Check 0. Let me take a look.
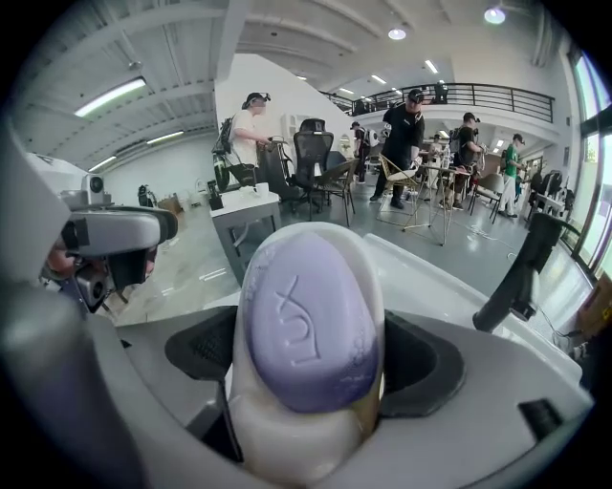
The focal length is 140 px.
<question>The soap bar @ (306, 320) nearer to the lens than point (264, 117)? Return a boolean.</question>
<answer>True</answer>
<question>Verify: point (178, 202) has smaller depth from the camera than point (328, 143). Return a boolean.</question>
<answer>False</answer>
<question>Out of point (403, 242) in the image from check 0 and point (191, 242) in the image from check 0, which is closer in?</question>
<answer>Point (403, 242) in the image from check 0</answer>
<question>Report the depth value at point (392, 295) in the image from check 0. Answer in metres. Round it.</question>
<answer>Approx. 0.2 meters</answer>
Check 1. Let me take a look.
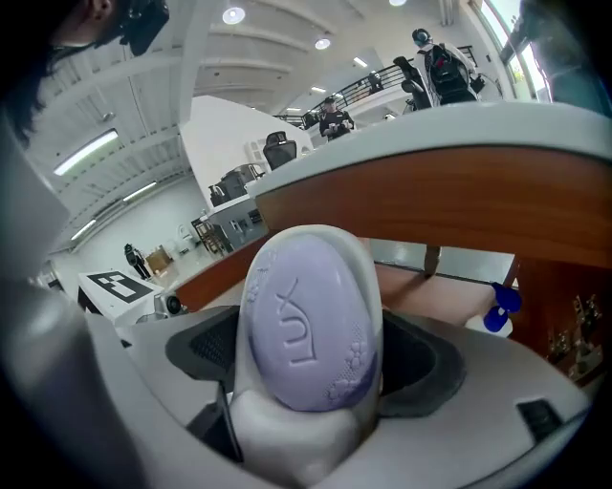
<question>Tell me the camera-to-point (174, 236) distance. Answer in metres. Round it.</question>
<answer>Approx. 4.2 meters</answer>
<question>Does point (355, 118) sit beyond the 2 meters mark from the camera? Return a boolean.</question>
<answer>True</answer>
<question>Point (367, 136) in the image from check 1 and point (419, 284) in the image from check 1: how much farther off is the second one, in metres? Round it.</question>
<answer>Approx. 0.2 meters</answer>
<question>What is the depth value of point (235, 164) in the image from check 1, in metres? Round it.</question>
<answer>Approx. 3.0 meters</answer>
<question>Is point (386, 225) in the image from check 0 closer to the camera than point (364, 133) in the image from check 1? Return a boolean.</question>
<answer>False</answer>
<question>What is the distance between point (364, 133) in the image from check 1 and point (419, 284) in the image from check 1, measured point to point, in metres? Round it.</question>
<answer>Approx. 0.4 meters</answer>
